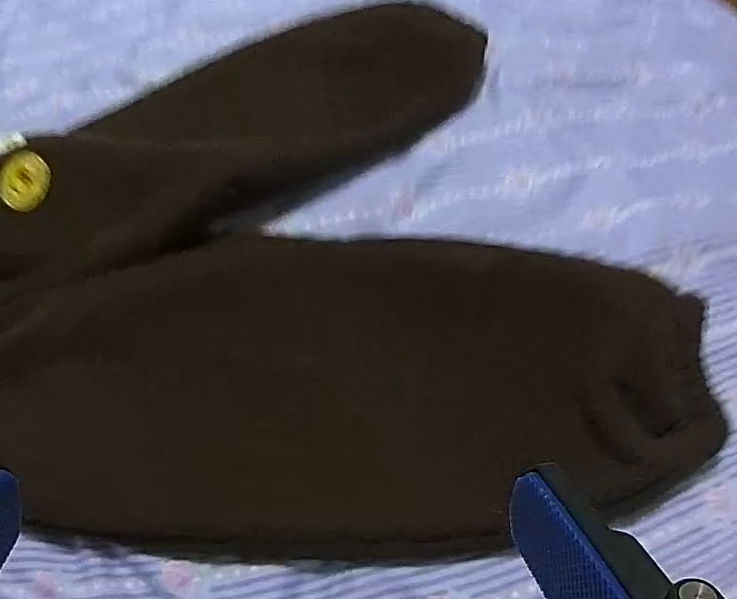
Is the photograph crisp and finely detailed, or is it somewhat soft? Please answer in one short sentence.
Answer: The photograph is somewhat soft, with little fine detail visible.
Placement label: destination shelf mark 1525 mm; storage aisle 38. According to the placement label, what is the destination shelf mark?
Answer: 1525 mm
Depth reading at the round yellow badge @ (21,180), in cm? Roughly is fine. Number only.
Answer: 36
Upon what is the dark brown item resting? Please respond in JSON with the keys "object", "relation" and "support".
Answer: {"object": "dark brown item", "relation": "on", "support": "light-coloured patterned fabric"}
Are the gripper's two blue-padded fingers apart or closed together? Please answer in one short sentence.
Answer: The two fingers are apart.
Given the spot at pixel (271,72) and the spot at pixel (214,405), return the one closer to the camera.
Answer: spot at pixel (214,405)
